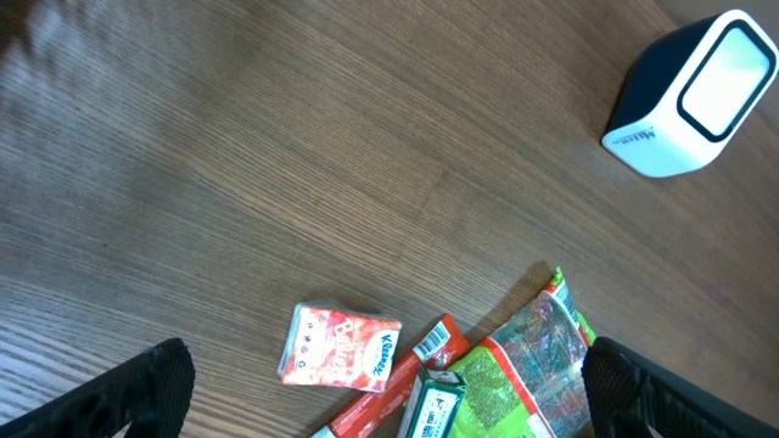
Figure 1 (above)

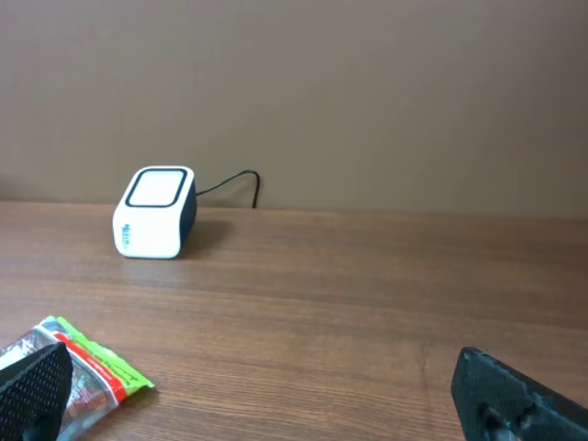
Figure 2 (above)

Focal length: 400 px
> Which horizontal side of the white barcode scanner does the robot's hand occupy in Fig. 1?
left
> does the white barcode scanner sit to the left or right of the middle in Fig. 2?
left
